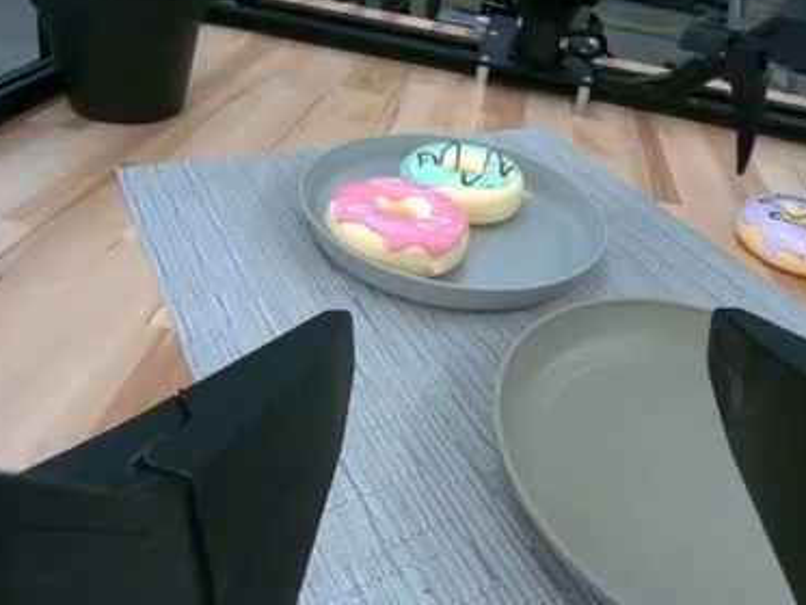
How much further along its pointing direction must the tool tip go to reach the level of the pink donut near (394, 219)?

Along the gripper's pointing direction, the pink donut near (394, 219) lies ahead of the fingertips by 26.9 centimetres.

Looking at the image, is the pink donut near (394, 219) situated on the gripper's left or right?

Relative to the end effector, the pink donut near (394, 219) falls on the left.

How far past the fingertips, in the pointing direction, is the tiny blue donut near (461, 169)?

Projected onto the approach axis, the distance from the fingertips to the tiny blue donut near (461, 169) comes to 34.5 centimetres.

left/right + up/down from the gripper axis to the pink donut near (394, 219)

To center the pink donut near (394, 219) on the tool axis, the gripper moves 5.5 centimetres left and 7.6 centimetres down.

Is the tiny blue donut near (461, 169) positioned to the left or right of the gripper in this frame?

The side of the gripper that the tiny blue donut near (461, 169) is on is the left.

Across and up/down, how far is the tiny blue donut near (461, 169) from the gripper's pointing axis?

The sideways and vertical offset from the gripper's axis to the tiny blue donut near (461, 169) is 2.0 centimetres left and 6.9 centimetres down.

